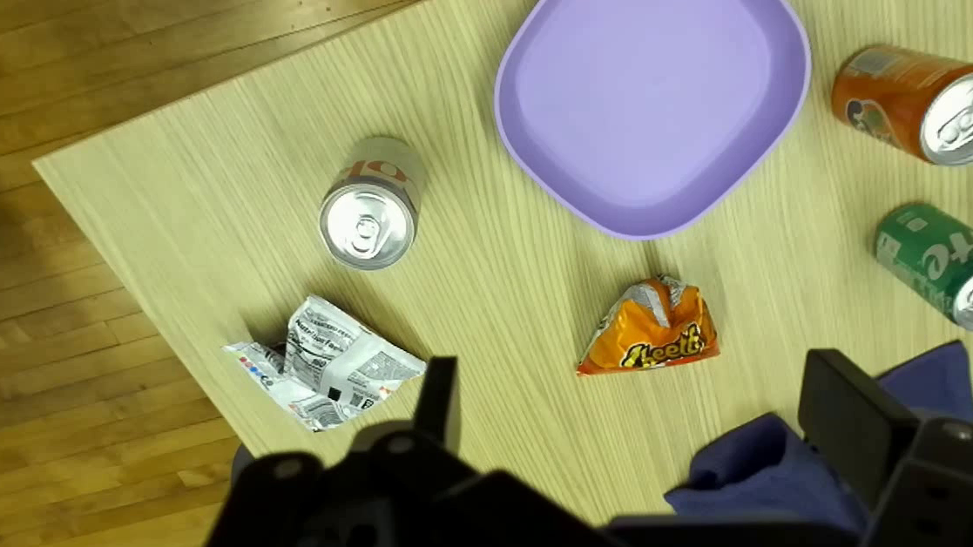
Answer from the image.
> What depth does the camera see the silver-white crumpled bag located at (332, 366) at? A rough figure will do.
500 mm
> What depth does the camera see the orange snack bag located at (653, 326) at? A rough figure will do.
452 mm
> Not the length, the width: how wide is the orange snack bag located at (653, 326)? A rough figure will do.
83 mm
